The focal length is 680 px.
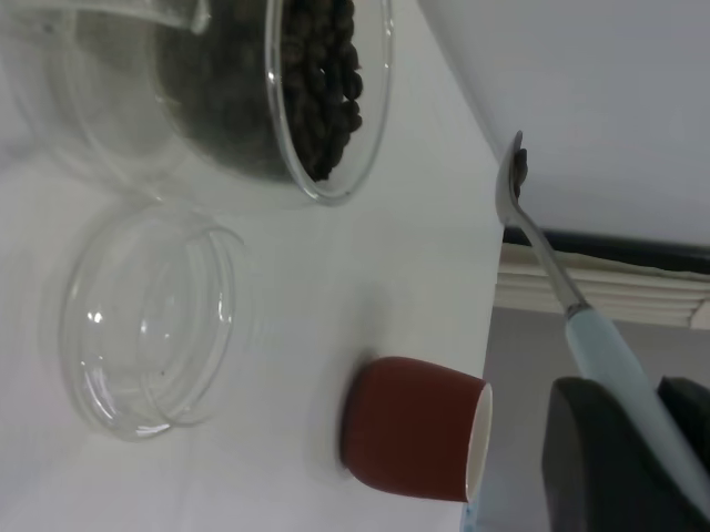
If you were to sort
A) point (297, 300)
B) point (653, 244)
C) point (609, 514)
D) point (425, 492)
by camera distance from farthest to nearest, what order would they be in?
point (653, 244) → point (425, 492) → point (297, 300) → point (609, 514)

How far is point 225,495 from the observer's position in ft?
1.09

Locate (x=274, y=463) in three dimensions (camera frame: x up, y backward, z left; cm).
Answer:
(-10.5, -37.6, 4.8)

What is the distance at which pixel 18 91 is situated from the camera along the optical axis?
0.19m

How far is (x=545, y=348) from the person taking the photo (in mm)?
1516

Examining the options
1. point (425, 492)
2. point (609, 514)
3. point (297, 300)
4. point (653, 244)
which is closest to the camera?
point (609, 514)

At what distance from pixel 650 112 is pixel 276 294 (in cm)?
50.1

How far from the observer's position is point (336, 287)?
42.4 centimetres

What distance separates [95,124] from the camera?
8.70 inches

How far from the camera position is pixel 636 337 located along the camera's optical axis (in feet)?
4.74

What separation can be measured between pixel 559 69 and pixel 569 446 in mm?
567

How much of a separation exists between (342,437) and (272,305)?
144 millimetres

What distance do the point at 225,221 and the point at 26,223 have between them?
0.10 metres

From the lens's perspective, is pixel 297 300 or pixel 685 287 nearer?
pixel 297 300

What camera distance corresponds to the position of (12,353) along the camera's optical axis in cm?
20.4

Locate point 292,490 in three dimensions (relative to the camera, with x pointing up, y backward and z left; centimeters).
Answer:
(-12.8, -40.1, 4.1)

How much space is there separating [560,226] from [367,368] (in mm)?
831

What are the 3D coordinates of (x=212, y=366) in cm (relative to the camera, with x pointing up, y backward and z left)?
(-4.1, -30.4, 6.7)

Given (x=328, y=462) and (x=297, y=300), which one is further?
(x=328, y=462)

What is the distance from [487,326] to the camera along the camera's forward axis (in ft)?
3.24

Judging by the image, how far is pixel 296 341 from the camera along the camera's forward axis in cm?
38.1

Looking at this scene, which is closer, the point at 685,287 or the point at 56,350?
the point at 56,350

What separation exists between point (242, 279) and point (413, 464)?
18.1cm
